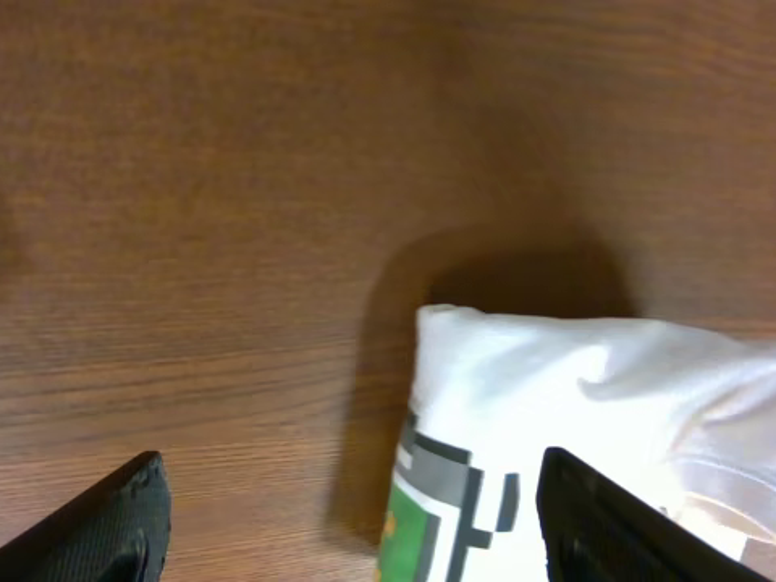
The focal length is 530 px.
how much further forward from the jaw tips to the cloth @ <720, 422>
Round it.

4 inches

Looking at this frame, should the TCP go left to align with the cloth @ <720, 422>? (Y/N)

N

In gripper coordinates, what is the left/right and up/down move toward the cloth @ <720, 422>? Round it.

right: 6 inches, down: 3 inches

